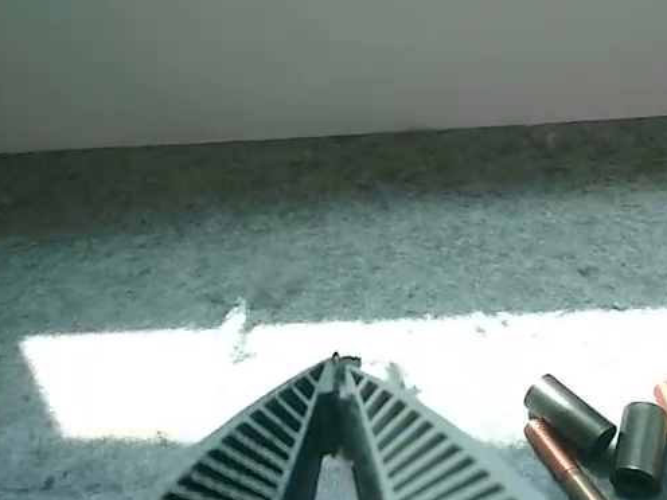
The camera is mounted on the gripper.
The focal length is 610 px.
Input: Report the depth value at the point at (113, 132).
[1] 83.8 centimetres
[2] 47.9 centimetres
Output: 2
Input: What's the 3D distance the point at (113, 132) to the point at (280, 274)?
[1] 22.0 centimetres
[2] 6.1 centimetres
[3] 3.2 centimetres
[4] 11.6 centimetres
Output: 1
Input: How much greater is the camera distance to the point at (351, 116) than to the point at (250, 257)?
[1] 22.2 centimetres
[2] 10.2 centimetres
Output: 2
Input: Farther one, the point at (437, 398) or the point at (266, 225)?
[1] the point at (266, 225)
[2] the point at (437, 398)
Output: 1
Input: Tell me how far into the scene the point at (643, 28) sits, measured from the camera.
[1] 12.3 centimetres
[2] 27.5 centimetres
[3] 18.4 centimetres
[4] 41.1 centimetres
Output: 4
Input: does the camera sit more than 10 centimetres from the point at (280, 274)
[1] Yes
[2] No
Output: 1
Input: How far is the point at (250, 257) to the point at (351, 116)?
[1] 30.6 centimetres
[2] 59.0 centimetres
[3] 113.8 centimetres
[4] 15.9 centimetres
Output: 4
